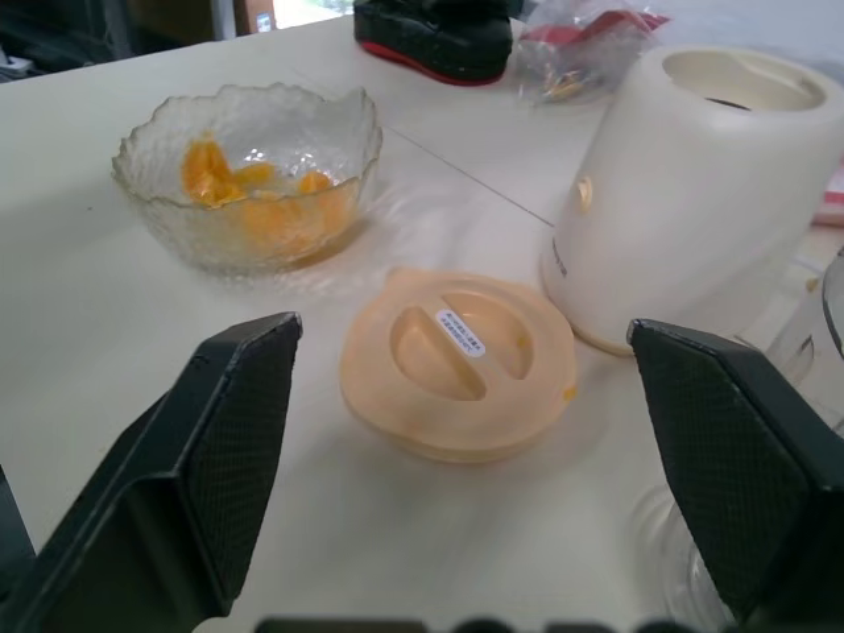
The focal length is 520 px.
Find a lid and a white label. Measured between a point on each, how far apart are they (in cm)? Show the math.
Lid: at (458, 359), depth ≈ 28.6 cm
White label: at (452, 323), depth ≈ 30.3 cm
Gap in the image plane ≈ 1.9 cm
Depth gap = 30.3 - 28.6 = 1.7 cm
Total distance = sqrt(gap in the image plane^2 + depth gap^2) = sqrt(1.9^2 + 1.7^2) = 2.5 cm
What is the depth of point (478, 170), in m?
0.48
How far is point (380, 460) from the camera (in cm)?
26.3
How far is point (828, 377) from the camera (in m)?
0.12
